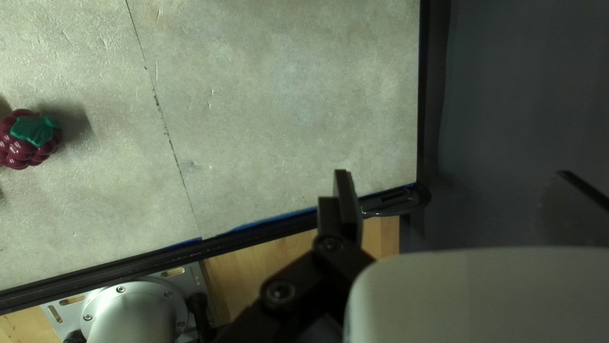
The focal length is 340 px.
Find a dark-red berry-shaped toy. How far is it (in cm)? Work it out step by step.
Position in the image: (30, 130)
Endpoints: (31, 110), (31, 165)
Size in pixels = 165 - 110 = 55 px
Actual size ~ 5.0 cm
Distance from the camera = focal length * actual size / size in pixels = 340 * 5.0 / 55 = 30.9 cm
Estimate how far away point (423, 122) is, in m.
0.453
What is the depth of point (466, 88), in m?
0.443
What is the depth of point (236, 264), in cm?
46.5
